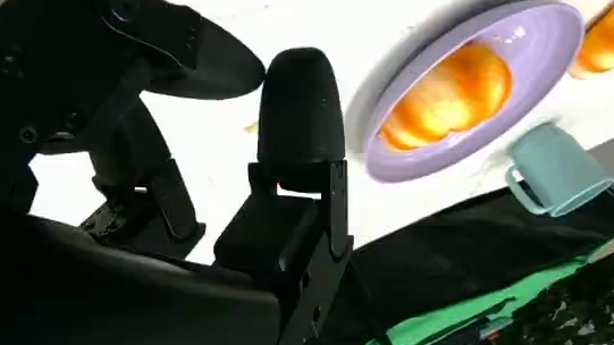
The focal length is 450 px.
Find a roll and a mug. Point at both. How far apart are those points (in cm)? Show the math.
Roll: at (448, 94), depth ≈ 30.6 cm
Mug: at (557, 174), depth ≈ 50.8 cm
Difference in the image plane ≈ 20.4 cm
Depth difference = 50.8 - 30.6 = 20.2 cm
Straight-line distance = √(difference in the image plane² + depth difference²) = √(20.4² + 20.2²) = 28.7 cm
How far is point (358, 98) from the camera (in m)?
0.323
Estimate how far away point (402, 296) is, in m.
0.948
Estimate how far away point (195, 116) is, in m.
0.265
